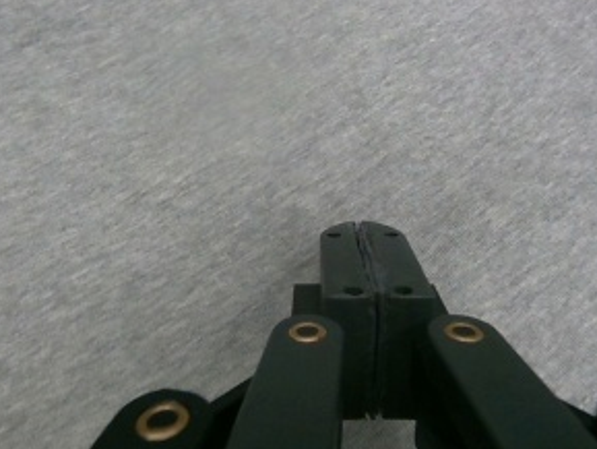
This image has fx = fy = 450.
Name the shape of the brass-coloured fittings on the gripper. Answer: round rings
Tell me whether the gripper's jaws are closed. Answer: Yes, the gripper's jaws are closed together.
How far does the camera sit from the spot at pixel x=110, y=13, in cm? Round it. Return JSON. Answer: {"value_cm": 19}
what depth is the spot at pixel x=155, y=301 at
Report lengths in cm. Round it. Return JSON. Answer: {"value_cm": 14}
Looking at this photo, what's the depth of the spot at pixel x=114, y=363, in cm? Round it. Return JSON. Answer: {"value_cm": 14}
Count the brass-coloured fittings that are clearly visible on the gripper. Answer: three
Camera-to-grey cloth near x=133, y=141 range, in cm? Round it. Return JSON. Answer: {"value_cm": 17}
